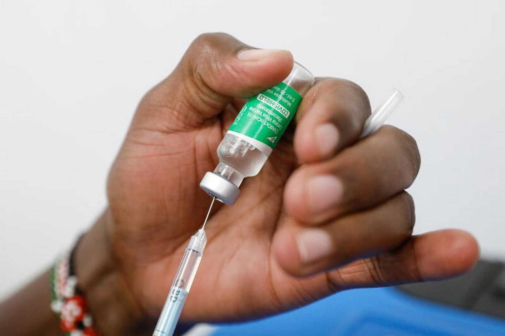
Subtracting the depth of the glass vial at (255, 134) from that of the beaded bracelet at (69, 298) gives 7.0 centimeters.
The image puts the syringe barrel at a depth of 25.2 centimeters.
Out of pixel (153, 208) and the vial aluminum cap, closest to the camera is the vial aluminum cap.
